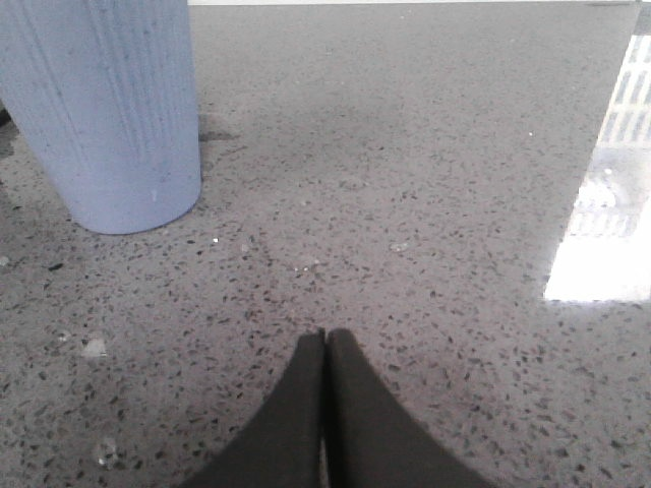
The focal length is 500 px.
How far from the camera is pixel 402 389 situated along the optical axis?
0.149 metres

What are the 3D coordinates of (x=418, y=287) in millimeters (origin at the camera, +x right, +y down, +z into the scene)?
(33, 20, 182)

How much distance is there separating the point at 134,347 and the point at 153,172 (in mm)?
68

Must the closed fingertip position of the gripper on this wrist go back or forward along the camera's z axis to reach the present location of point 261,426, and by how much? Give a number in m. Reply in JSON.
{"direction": "back", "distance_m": 0.041}

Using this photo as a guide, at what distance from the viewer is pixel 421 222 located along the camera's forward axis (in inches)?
8.39

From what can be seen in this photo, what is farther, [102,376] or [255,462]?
[102,376]

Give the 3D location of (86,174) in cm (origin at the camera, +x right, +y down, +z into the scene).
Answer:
(-8.8, -2.1, 18.1)

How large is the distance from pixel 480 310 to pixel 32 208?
19.6cm

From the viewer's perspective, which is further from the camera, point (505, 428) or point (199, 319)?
point (199, 319)

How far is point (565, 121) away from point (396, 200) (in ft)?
0.429

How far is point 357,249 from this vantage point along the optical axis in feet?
0.655

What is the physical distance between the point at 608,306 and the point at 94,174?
7.39 inches

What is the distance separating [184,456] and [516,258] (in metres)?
0.136

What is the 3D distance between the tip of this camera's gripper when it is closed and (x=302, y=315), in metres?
0.056

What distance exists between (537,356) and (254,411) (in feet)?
0.291

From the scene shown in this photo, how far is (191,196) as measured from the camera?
0.223 m

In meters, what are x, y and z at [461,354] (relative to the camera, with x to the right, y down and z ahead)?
(0.042, 0.038, 0.158)

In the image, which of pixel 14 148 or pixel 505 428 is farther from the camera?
pixel 14 148

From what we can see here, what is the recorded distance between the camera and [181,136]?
0.196 meters

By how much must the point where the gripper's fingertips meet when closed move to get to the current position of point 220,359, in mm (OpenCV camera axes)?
(-35, 8, 41)

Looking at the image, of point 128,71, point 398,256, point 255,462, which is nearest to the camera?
point 255,462

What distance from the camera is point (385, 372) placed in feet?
0.503

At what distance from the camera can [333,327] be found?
167mm

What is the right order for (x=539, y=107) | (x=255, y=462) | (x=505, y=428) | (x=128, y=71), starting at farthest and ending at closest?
(x=539, y=107)
(x=128, y=71)
(x=505, y=428)
(x=255, y=462)

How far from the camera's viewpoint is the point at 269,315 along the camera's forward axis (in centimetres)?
17.2

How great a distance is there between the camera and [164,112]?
18.1 cm

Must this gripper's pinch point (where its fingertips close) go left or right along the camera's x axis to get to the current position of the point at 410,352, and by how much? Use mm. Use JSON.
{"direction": "right", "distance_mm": 25}
